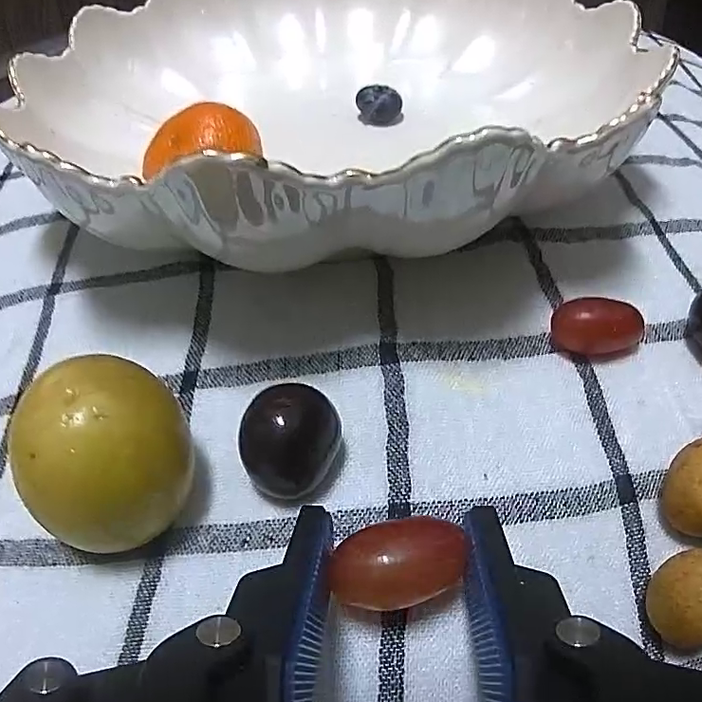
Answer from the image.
**Question:** Which is nearer to us in this shot, the blueberry or the dark plum?
**Answer:** the dark plum

**Question:** Tell me how far into the scene the green fruit sits, measured from the camera.
**Answer:** 112mm

**Question:** need width of the dark plum
**Answer:** 27mm

**Question:** In this image, which is closer: the white scalloped bowl or the red grape?
**Answer:** the red grape

